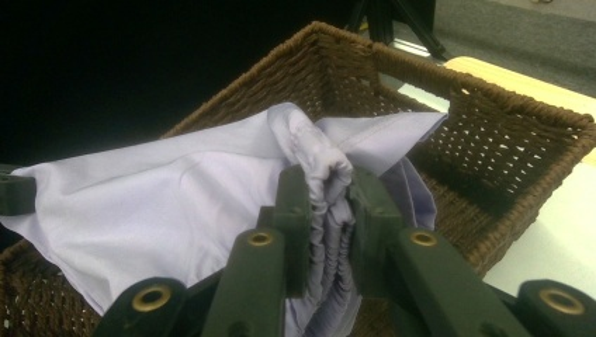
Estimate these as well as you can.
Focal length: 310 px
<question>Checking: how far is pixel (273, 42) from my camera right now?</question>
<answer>108.4 centimeters</answer>
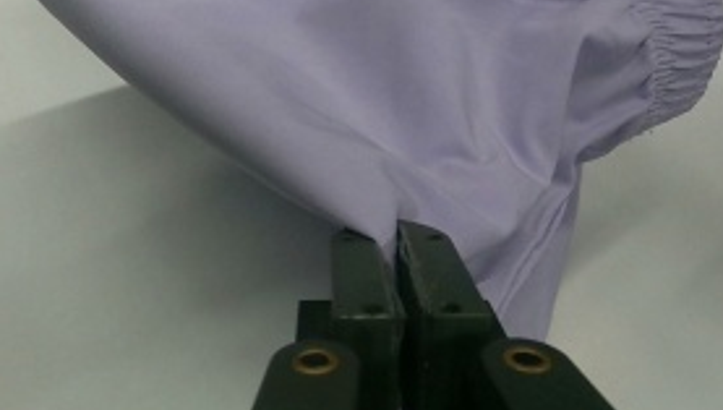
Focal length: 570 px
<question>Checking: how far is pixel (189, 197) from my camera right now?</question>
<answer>23.2 centimeters</answer>
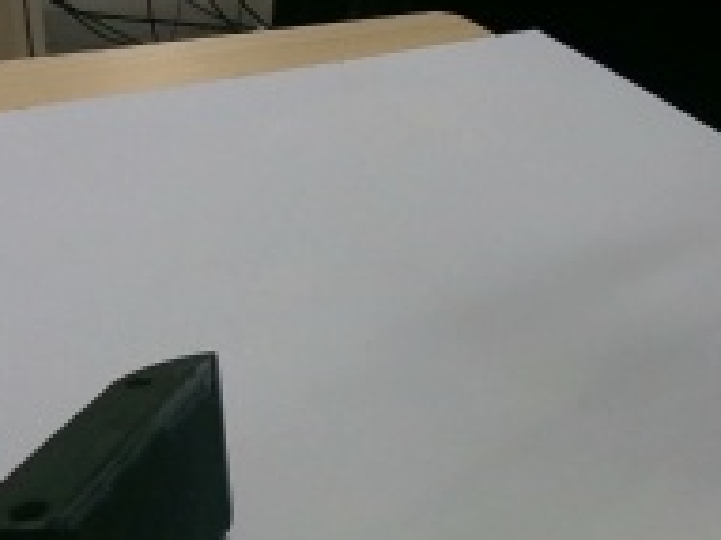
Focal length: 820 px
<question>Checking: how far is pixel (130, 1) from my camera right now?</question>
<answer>221.3 centimeters</answer>
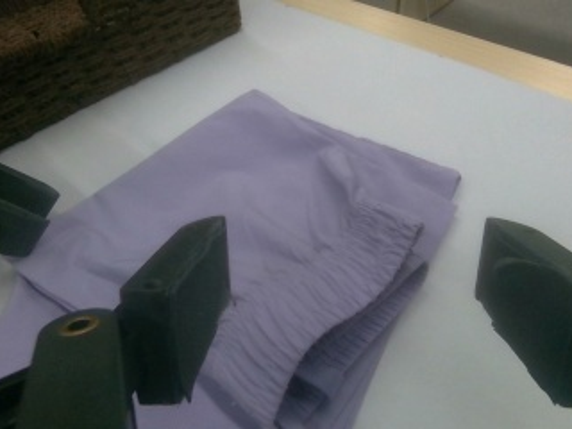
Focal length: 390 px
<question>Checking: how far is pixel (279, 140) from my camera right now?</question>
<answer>27.2 centimeters</answer>
